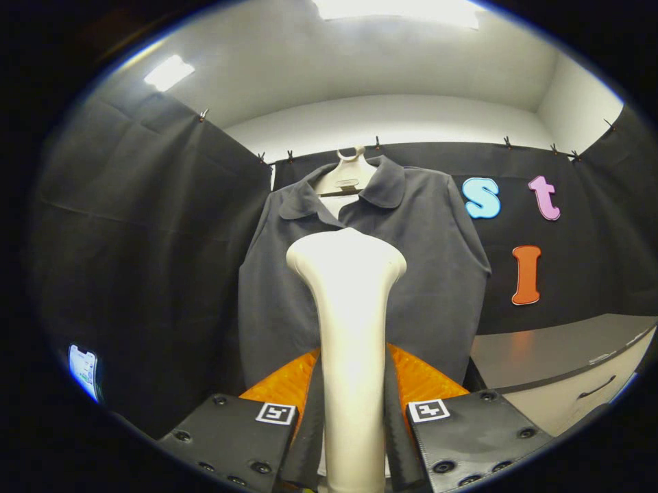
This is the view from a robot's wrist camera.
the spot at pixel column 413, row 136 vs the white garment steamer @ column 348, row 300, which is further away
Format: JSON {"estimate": "spot at pixel column 413, row 136"}
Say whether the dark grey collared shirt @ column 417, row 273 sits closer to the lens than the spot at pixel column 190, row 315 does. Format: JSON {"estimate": true}
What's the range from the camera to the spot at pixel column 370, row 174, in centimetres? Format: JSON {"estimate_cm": 44}
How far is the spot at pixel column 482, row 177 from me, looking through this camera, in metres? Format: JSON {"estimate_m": 0.94}
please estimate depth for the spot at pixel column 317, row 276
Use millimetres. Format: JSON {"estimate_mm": 140}
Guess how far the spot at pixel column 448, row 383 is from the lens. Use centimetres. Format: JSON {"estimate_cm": 8}
